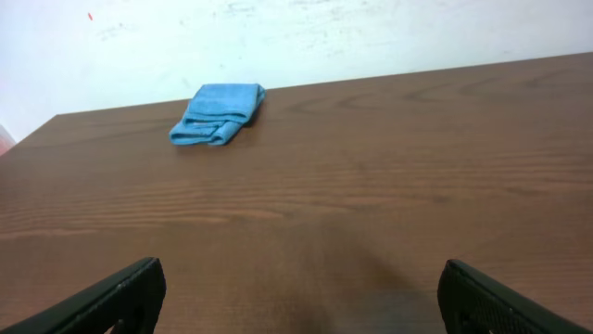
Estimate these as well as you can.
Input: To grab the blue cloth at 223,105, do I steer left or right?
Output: left
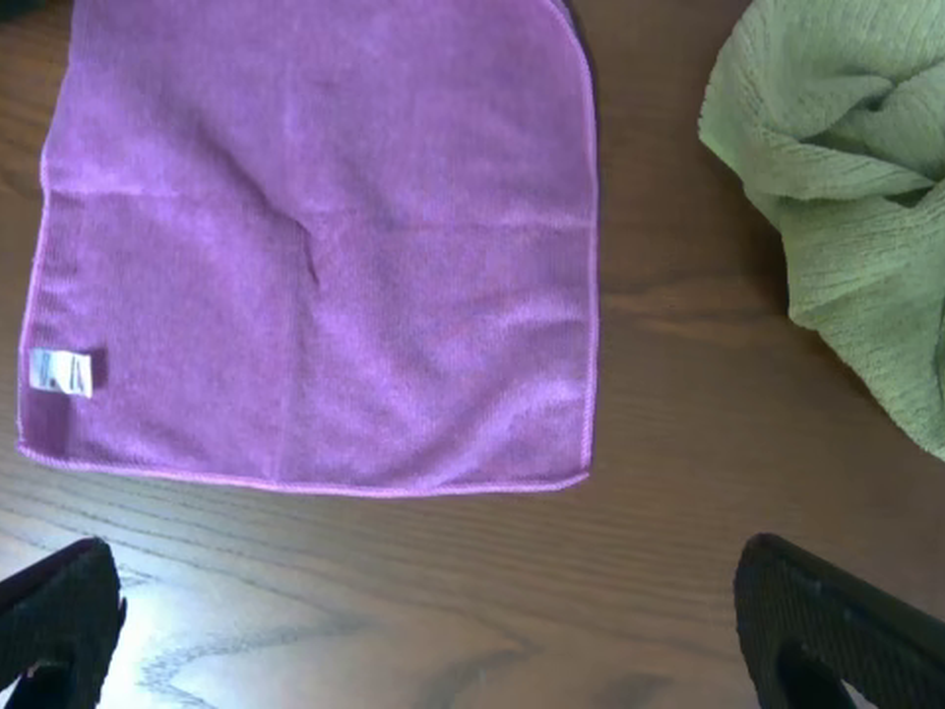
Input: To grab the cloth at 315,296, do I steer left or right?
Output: left
